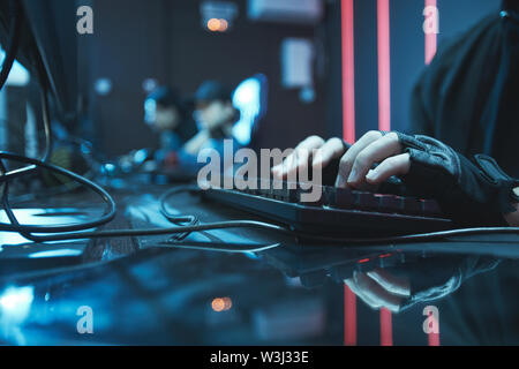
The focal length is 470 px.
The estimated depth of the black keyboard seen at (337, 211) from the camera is 634 millimeters.
